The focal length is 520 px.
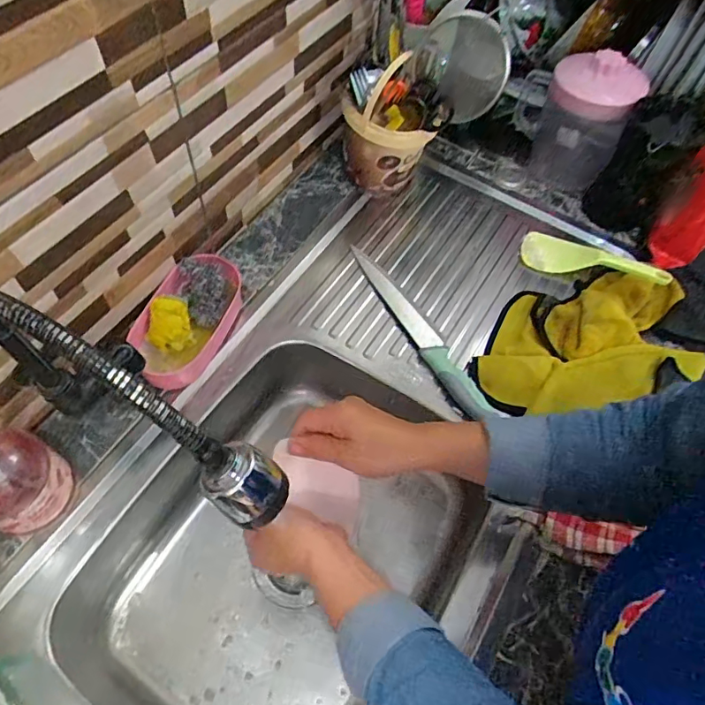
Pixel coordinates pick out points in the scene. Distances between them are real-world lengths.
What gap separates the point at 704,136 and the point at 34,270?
2.780 ft

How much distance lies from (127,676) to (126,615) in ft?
0.208

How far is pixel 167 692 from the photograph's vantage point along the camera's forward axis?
1.856 feet

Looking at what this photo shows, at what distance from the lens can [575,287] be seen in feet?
2.350

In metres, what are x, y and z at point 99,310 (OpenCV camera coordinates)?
(-0.267, -0.044, 0.549)

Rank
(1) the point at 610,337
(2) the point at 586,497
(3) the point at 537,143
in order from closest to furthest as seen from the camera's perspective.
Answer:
(2) the point at 586,497, (1) the point at 610,337, (3) the point at 537,143

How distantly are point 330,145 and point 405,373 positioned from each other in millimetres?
366

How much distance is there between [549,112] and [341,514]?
0.631m

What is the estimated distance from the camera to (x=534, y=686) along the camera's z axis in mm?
473

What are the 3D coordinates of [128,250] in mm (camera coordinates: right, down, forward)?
(-232, -106, 541)

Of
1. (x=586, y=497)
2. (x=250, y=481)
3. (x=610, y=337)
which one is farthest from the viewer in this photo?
(x=610, y=337)

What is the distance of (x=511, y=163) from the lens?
2.692 ft

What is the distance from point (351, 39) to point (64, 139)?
1.503 ft

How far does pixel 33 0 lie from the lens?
1.116 ft

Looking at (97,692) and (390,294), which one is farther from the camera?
(390,294)

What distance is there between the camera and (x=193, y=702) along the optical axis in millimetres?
566

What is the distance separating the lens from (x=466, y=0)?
69.3cm

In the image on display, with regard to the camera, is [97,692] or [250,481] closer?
[250,481]

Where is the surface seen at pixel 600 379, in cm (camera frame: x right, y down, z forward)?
(30.0, 3.3, 63.0)

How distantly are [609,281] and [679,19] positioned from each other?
401mm

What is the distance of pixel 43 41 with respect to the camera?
1.177 ft

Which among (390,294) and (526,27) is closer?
(390,294)

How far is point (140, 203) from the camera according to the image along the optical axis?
1.716ft
